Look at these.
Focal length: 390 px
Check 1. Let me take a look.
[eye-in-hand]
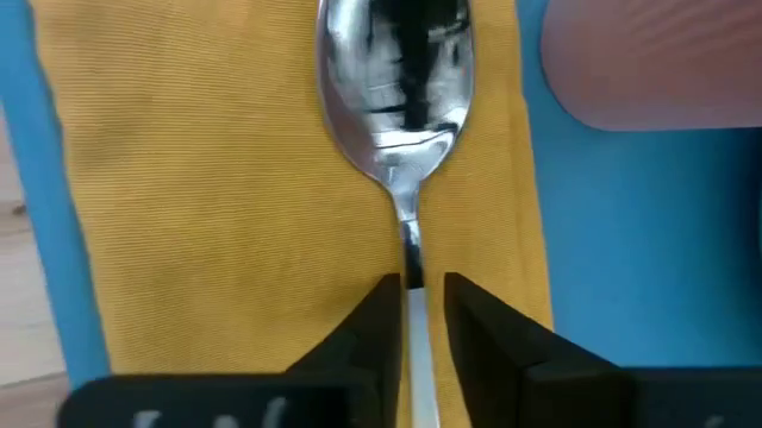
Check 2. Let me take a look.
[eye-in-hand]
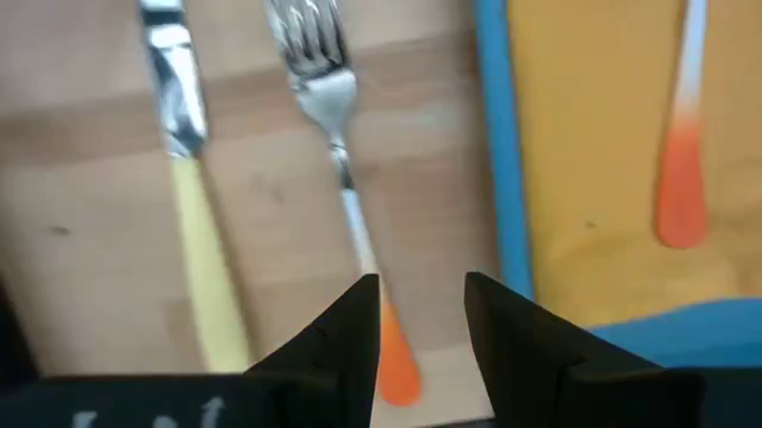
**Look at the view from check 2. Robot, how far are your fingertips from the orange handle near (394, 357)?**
9.2 centimetres

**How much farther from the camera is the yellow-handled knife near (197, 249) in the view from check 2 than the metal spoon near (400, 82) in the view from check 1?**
7.3 centimetres

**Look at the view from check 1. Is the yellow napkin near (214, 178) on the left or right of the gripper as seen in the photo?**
left

